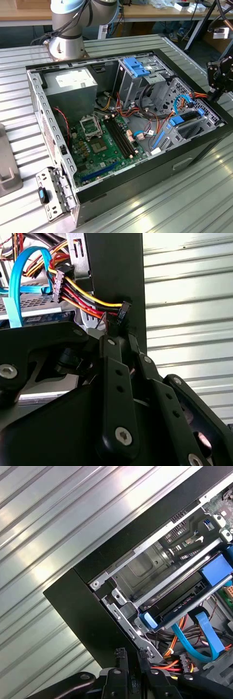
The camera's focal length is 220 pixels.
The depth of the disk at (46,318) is 19.1 centimeters.
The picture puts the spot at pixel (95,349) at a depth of 12.0 centimeters.
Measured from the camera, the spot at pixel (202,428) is 10.2 centimeters away.
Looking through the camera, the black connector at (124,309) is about 15.1 centimeters away.
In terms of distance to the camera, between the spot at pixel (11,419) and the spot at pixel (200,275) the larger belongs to the spot at pixel (200,275).
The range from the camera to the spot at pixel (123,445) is 6.3 centimeters.
